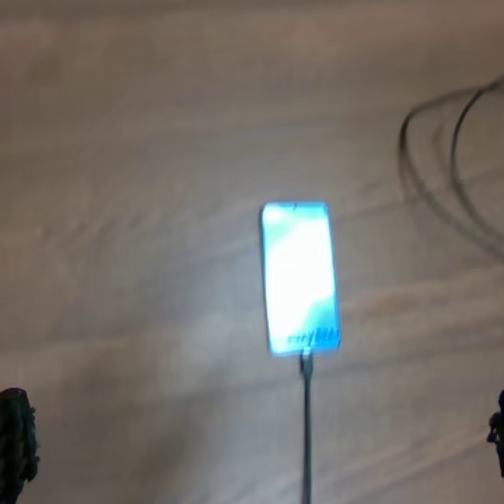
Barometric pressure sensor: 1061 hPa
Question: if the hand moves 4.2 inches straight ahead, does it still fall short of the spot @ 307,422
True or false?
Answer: true

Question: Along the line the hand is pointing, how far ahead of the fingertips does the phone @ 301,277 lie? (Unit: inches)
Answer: 13.9 inches

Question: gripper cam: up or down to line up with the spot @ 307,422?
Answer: down

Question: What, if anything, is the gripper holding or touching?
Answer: The gripper isn't holding or touching anything.

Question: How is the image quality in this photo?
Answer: Blurry, with an overexposed screen

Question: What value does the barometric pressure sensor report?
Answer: The barometric pressure sensor reports 1061 hPa.

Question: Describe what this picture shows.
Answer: A phone with a bright, lit screen lies on a wood-grain surface with a dark cable plugged into it, another dark cable looped at the right, and dark gripper tips at the lower edges.

